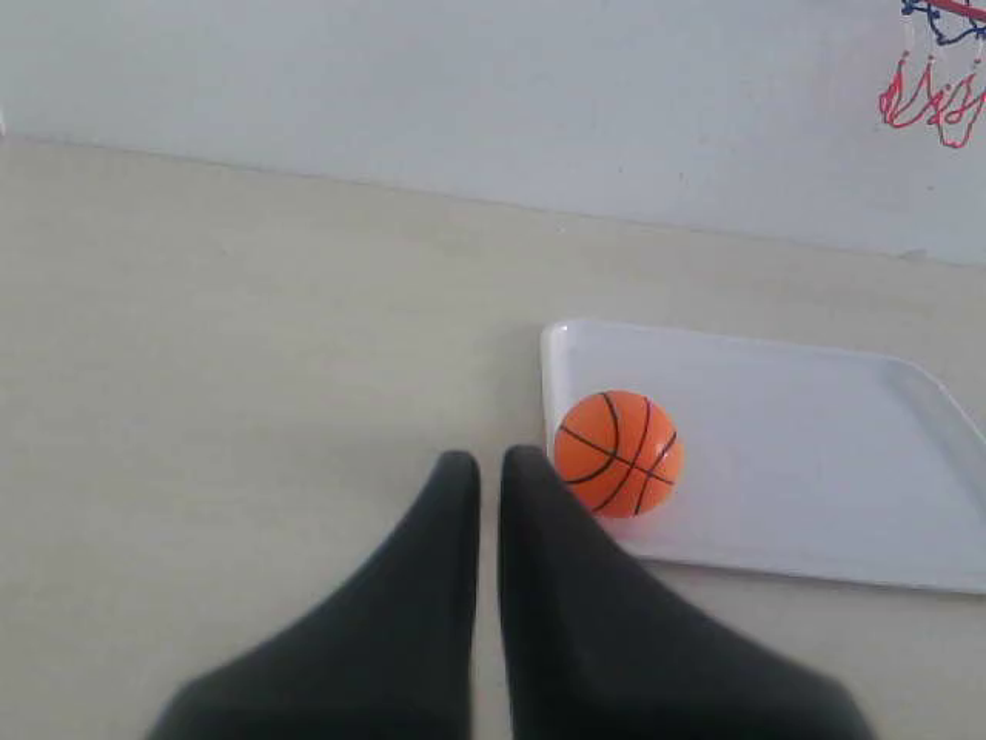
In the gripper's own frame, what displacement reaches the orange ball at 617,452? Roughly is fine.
Right: 6 cm, down: 10 cm and forward: 20 cm.

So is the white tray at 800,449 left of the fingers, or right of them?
Right.

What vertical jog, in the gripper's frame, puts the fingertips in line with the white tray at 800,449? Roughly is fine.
Down: 14 cm.

